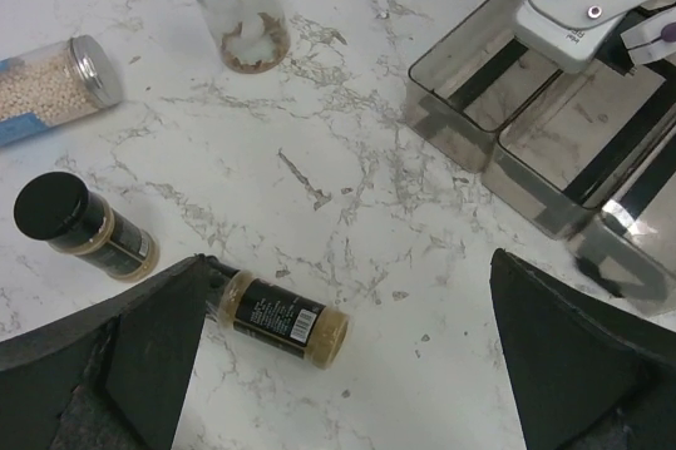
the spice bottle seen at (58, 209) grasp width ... 3.6 centimeters
